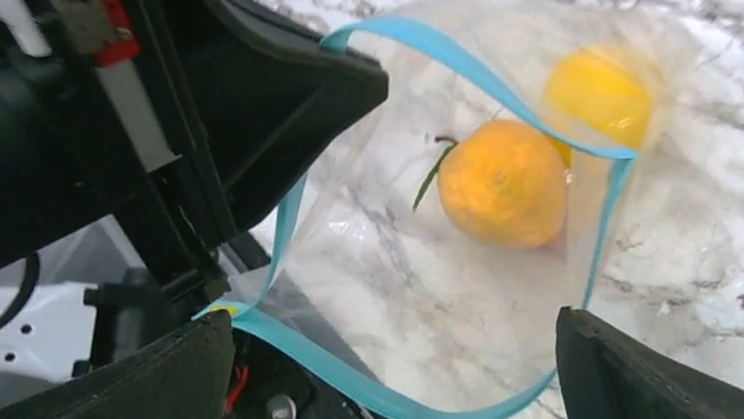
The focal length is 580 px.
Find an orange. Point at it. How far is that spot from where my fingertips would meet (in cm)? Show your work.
Where the fingertips would meet: at (396, 325), depth ≈ 14.9 cm
Orange: at (500, 180), depth ≈ 31.8 cm
Forward = object depth - fingertip depth = 31.8 - 14.9 = 16.9 cm
Right of the fingertips ≈ 5.1 cm
Down from the fingertips ≈ -5.8 cm
Straight-line distance = √(forward² + right² + down²) = √(16.9² + 5.1² + (-5.8)²) = 18.6 cm
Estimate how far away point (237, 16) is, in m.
0.14
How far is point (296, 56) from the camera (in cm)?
15.9
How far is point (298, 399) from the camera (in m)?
0.47
